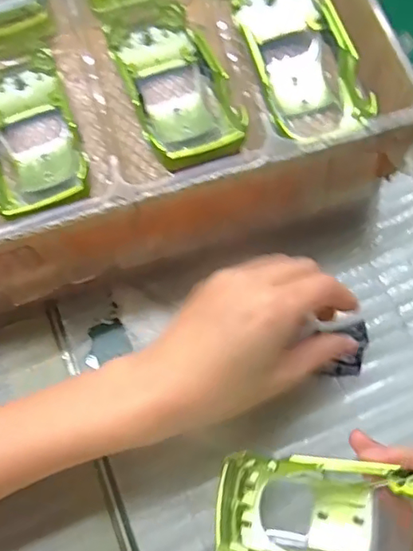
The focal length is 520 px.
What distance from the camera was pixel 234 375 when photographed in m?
0.248

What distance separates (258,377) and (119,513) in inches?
4.83

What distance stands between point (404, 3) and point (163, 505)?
59.8 cm

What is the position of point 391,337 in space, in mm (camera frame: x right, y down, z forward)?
(114, 39, 323)

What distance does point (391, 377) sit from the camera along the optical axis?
31.4 cm

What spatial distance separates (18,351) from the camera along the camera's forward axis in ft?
1.087

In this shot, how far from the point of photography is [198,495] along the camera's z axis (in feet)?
0.968

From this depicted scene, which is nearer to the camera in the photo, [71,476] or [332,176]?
[332,176]

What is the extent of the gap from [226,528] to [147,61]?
27.4 centimetres

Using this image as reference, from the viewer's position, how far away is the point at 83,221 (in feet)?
0.841

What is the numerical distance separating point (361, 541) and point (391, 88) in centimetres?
23.8

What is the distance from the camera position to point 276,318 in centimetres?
24.5

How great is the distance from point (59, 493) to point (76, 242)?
0.152 metres

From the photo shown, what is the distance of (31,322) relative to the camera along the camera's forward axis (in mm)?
337

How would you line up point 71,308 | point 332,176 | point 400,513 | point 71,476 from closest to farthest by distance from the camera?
1. point 400,513
2. point 332,176
3. point 71,476
4. point 71,308

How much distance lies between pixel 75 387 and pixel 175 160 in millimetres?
128

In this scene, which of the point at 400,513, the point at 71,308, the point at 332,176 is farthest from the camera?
the point at 71,308

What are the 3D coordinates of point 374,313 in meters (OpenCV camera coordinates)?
(0.105, 0.024, 0.326)

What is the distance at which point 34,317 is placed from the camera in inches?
13.28

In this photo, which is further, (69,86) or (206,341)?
(69,86)

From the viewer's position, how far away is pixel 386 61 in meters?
0.291

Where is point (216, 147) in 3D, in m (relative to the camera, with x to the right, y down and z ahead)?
(0.005, -0.065, 0.265)

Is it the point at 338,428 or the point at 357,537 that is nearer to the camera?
the point at 357,537
